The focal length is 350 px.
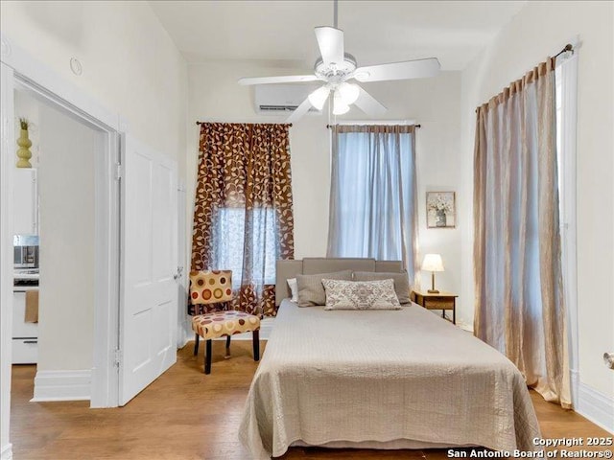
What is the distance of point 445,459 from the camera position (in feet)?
6.59

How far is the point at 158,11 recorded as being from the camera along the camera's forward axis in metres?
3.35

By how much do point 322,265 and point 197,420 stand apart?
6.70ft

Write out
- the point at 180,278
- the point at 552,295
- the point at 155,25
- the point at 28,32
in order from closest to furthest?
the point at 28,32 → the point at 552,295 → the point at 155,25 → the point at 180,278

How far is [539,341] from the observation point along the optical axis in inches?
113

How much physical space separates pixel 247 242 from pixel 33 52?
9.08 ft

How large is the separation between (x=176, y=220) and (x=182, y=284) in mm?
966

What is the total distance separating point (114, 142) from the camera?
2.68 metres

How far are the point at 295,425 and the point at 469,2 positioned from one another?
12.2 feet

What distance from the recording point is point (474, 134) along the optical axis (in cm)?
414

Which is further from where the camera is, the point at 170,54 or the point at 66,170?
the point at 170,54

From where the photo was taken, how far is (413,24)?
11.6ft

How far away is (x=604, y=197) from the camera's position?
235cm

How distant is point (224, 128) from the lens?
4.35m

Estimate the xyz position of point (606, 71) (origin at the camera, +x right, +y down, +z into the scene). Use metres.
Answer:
(1.98, -1.05, 2.34)

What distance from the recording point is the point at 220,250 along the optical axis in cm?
434

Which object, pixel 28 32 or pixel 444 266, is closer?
pixel 28 32

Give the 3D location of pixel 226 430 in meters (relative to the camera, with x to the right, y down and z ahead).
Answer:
(-0.53, 1.33, 2.33)

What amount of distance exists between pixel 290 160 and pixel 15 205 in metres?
3.07

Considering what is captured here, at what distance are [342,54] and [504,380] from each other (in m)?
2.13

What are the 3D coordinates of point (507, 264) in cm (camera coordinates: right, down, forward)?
(185, 32, 326)

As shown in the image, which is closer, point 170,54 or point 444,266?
point 170,54

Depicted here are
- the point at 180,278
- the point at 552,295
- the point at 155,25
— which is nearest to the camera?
the point at 552,295
